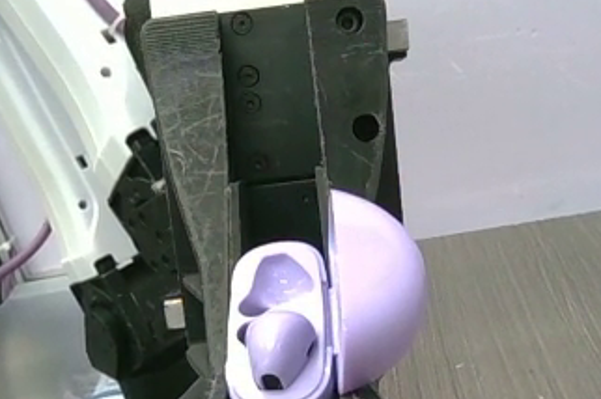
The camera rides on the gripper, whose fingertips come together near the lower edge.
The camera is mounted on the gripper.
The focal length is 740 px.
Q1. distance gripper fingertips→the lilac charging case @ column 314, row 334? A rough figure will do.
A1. 16 mm.

